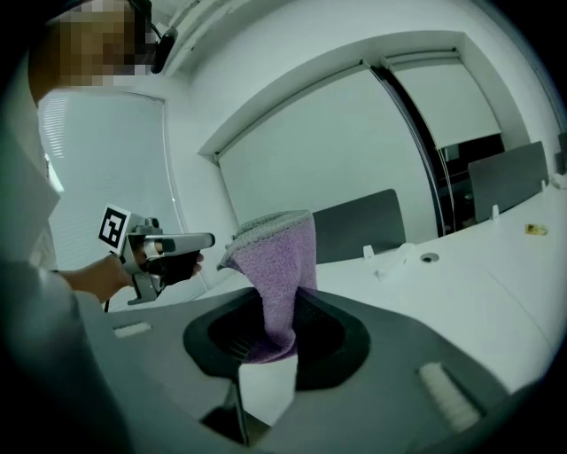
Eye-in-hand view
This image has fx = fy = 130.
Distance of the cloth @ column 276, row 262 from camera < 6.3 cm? No
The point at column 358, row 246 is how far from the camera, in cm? 52.7 cm
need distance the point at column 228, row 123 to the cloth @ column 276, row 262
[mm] 1094 mm
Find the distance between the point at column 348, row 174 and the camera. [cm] 65.8 cm
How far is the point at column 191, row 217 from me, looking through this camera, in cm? 85.1 cm
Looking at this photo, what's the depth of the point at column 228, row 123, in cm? 79.6 cm
